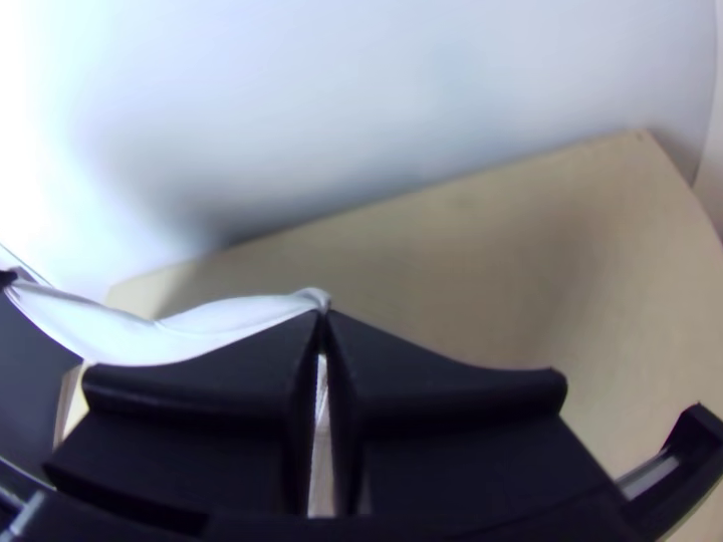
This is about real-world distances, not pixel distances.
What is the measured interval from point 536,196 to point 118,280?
3.030 feet

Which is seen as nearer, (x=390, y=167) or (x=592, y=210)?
(x=592, y=210)

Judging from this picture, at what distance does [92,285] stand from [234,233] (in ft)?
1.875

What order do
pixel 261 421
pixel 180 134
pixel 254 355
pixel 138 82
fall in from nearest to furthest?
1. pixel 261 421
2. pixel 254 355
3. pixel 138 82
4. pixel 180 134

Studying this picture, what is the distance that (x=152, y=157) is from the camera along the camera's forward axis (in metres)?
0.435

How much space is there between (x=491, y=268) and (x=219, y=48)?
40.1 cm

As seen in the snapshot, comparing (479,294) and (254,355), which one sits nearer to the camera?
(254,355)

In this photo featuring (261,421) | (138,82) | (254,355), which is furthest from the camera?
(138,82)

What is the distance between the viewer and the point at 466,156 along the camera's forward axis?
1.520 feet

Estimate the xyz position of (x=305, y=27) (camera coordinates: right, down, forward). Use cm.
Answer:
(-5.5, -26.5, 30.5)

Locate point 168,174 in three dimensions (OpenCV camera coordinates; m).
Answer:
(-0.304, -0.148, 0.468)

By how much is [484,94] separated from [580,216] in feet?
0.635

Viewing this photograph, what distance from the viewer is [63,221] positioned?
0.539 m

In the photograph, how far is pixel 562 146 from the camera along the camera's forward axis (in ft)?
1.437

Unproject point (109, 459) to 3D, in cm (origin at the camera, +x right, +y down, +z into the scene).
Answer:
(-2.9, 2.5, 2.9)

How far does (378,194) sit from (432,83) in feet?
0.644

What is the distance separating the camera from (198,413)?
0.038m

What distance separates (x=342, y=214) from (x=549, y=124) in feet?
1.119

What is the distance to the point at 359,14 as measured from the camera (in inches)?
11.67

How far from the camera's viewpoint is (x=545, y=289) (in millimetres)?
323

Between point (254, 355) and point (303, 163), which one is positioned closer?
point (254, 355)

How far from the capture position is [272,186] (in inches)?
19.88

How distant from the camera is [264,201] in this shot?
53.0 cm
